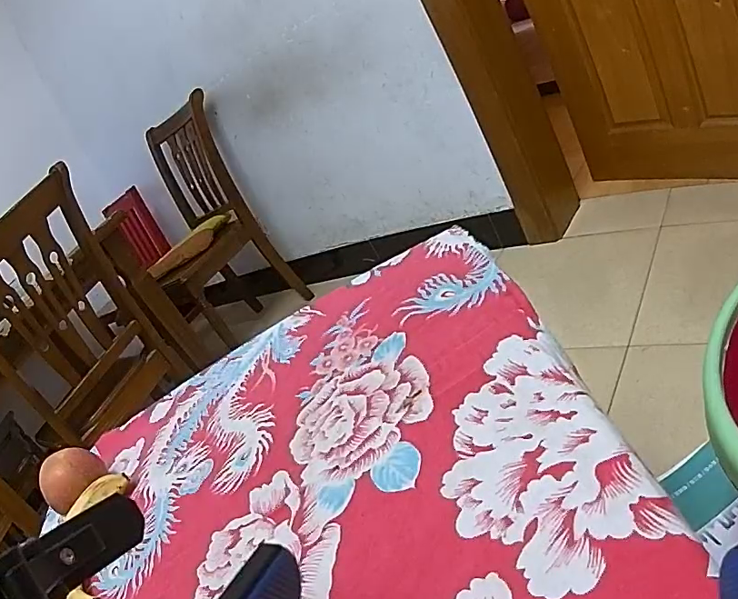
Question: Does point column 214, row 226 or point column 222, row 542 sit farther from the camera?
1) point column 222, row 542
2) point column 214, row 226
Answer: 2

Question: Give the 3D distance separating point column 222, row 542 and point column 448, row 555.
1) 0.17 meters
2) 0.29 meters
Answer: 1

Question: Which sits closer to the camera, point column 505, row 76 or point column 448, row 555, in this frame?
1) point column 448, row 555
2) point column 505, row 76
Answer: 1

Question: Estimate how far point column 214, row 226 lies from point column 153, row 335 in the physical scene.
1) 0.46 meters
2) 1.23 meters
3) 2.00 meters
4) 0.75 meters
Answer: 4

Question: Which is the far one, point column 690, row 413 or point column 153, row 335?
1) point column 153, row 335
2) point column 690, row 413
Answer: 1

